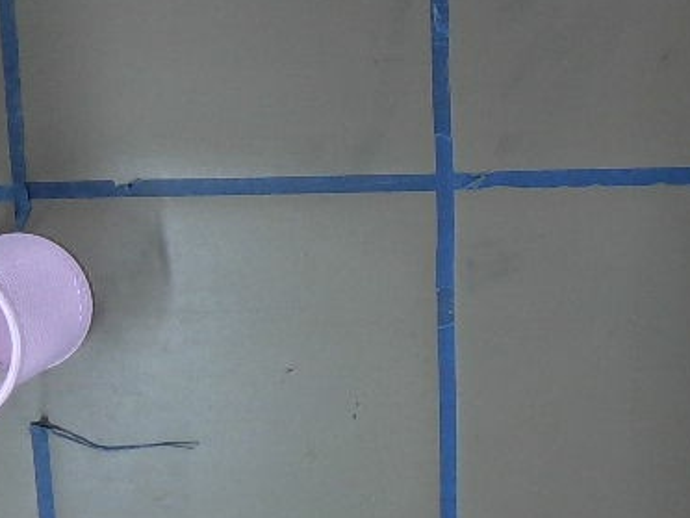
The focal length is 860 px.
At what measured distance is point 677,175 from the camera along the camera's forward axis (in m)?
0.480

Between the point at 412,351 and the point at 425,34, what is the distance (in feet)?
0.605

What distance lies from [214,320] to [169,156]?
3.91 inches

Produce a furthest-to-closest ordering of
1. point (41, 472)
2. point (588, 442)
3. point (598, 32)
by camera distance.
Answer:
1. point (41, 472)
2. point (588, 442)
3. point (598, 32)

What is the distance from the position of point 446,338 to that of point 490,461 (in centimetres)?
8.1

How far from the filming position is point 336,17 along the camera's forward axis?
48.9 cm

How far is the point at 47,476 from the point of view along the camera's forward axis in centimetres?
54.8

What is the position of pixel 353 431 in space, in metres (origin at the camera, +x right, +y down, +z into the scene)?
(0.005, 0.104, 0.524)

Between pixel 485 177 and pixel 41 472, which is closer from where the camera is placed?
pixel 485 177

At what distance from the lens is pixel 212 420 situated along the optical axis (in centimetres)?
53.3

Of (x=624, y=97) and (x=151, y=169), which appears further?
(x=151, y=169)

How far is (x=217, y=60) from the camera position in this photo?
19.69 inches

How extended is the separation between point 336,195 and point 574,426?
0.197 metres

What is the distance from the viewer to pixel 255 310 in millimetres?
520

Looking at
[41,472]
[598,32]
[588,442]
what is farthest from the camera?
[41,472]

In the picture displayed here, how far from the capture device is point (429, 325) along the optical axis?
0.510m

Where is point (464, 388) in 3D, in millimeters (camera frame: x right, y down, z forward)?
(72, 78, 513)

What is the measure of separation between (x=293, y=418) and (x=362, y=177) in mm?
152

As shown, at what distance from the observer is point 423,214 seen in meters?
0.500

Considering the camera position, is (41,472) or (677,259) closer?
(677,259)

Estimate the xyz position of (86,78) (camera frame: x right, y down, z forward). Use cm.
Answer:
(-14.8, -10.3, 51.0)

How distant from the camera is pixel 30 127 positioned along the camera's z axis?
20.39 inches

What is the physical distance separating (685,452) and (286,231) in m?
0.273
